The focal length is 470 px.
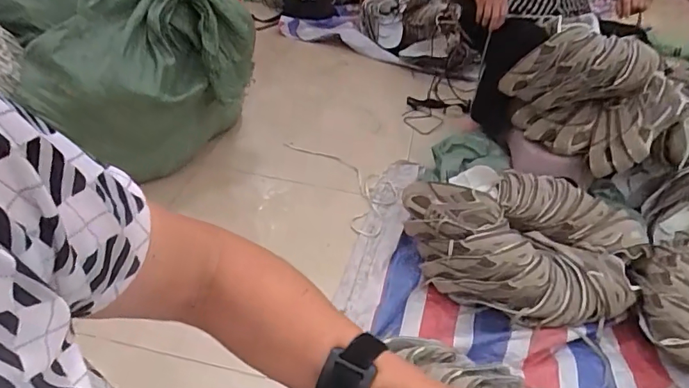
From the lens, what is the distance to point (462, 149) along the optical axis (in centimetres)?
141.0

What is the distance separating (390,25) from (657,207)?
1.418 m

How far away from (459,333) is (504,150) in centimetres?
60.1

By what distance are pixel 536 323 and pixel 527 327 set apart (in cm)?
1.9

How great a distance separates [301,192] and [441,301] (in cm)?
55.6

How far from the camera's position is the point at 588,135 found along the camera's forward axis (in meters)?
1.199

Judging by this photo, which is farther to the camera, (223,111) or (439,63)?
(439,63)

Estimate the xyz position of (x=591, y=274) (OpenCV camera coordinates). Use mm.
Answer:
(519, 170, 989)

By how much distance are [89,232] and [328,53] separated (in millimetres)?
2090

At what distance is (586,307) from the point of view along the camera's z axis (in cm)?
100.2

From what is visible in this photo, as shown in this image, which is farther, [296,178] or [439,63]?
[439,63]

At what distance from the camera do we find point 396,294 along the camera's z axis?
113.1 cm

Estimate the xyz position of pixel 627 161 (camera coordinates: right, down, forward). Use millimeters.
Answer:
(699, -82, 1167)

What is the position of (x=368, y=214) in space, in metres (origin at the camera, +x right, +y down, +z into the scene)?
(0.066, 0.055, 1.287)

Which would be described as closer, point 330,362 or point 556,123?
point 330,362

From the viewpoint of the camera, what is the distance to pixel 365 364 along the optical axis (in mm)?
324

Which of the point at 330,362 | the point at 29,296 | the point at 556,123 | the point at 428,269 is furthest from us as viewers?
the point at 556,123

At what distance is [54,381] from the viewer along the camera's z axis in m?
0.215

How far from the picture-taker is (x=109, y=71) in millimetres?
1155

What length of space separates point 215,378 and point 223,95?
2.363ft

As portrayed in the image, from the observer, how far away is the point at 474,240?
1.012m

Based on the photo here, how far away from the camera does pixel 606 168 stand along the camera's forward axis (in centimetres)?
118.2

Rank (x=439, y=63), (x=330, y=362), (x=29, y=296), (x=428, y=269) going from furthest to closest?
(x=439, y=63), (x=428, y=269), (x=330, y=362), (x=29, y=296)
